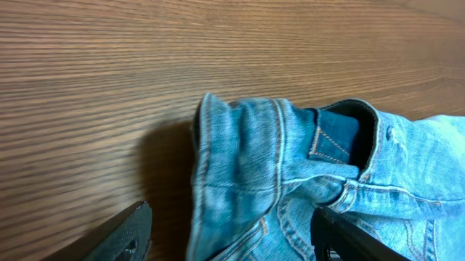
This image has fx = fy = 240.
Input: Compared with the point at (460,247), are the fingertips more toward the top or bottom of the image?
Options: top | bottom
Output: top
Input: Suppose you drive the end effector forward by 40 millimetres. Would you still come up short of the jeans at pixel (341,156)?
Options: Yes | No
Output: Yes
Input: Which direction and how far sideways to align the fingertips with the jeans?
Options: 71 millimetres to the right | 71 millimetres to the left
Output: 71 millimetres to the right
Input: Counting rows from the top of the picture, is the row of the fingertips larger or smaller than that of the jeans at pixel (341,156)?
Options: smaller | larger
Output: larger
